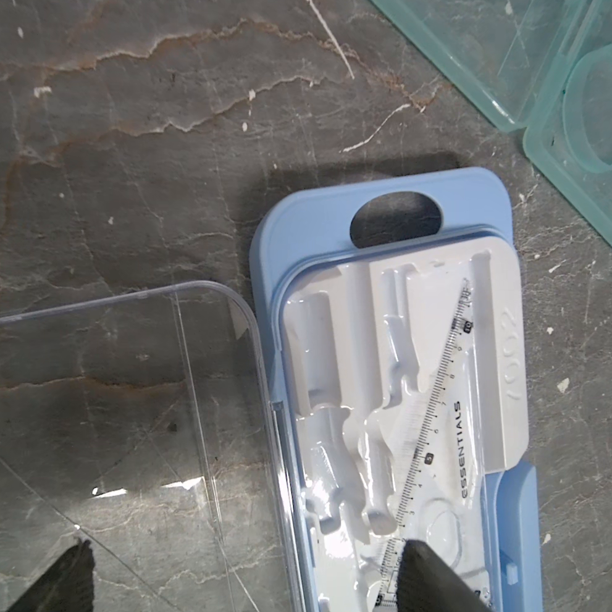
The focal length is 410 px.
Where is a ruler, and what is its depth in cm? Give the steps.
Position in the image: (459, 326)
Endpoints: (380, 611), (471, 289)
Span in the image = √((471 − 380)² + (611 − 289)²) = 335 px
Real span ≈ 11.6 cm
Depth = focal length × real span ÷ span in the image = 410 × 11.6 ÷ 335 = 14.2 cm
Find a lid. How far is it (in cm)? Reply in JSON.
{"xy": [76, 419], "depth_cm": 12.8}
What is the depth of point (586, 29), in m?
0.177
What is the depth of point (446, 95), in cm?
15.9
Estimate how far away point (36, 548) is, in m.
0.129
